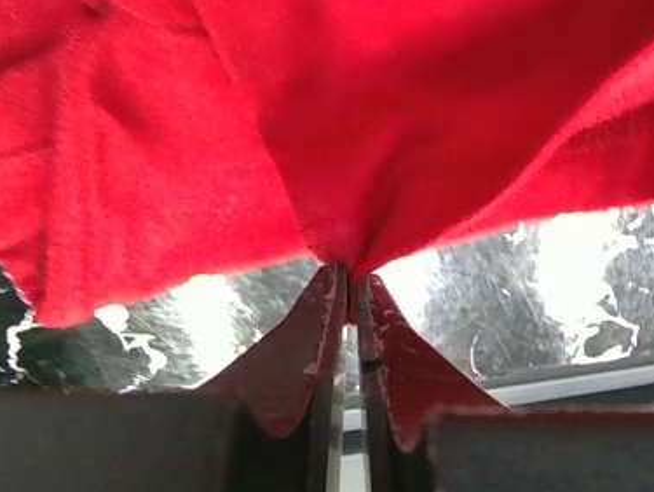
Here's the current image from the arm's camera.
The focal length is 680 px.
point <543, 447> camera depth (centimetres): 3.3
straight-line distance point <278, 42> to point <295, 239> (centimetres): 6.3
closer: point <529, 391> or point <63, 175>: point <63, 175>
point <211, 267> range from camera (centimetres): 18.4
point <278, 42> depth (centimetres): 13.0
